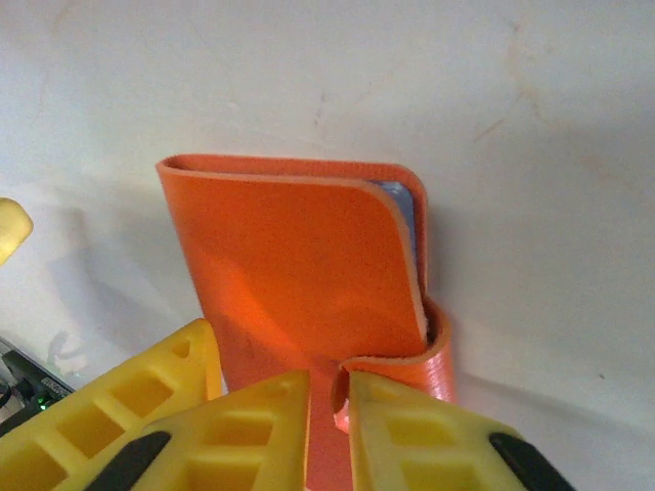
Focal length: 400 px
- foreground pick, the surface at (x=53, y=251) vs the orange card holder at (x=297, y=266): the orange card holder at (x=297, y=266)
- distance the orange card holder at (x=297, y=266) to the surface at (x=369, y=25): 2 inches
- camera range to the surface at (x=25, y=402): 15 inches
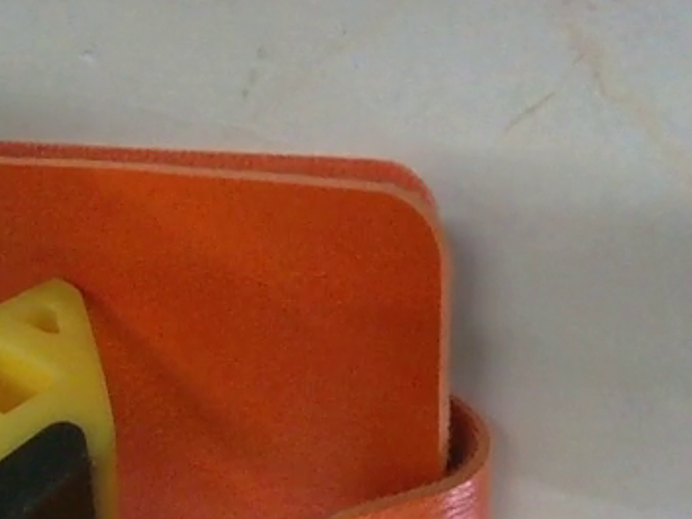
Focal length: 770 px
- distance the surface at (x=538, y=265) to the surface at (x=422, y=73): 1 inch
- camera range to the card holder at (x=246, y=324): 4 inches
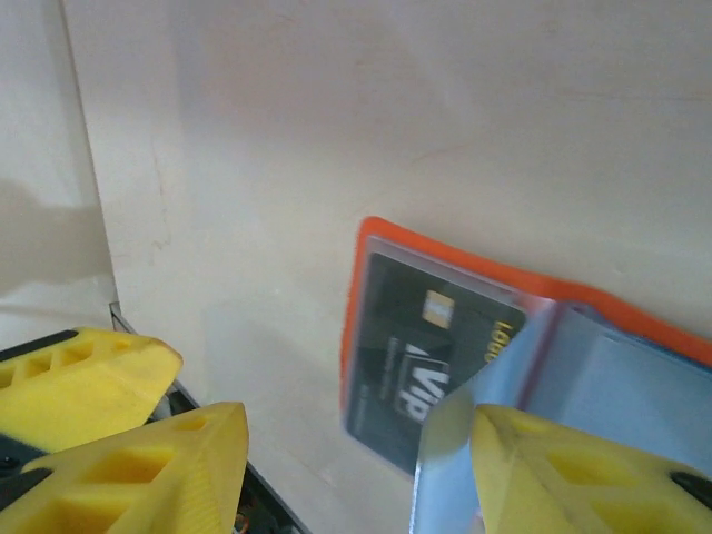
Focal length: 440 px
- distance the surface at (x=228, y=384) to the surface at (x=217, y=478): 11 inches
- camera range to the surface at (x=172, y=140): 12 inches
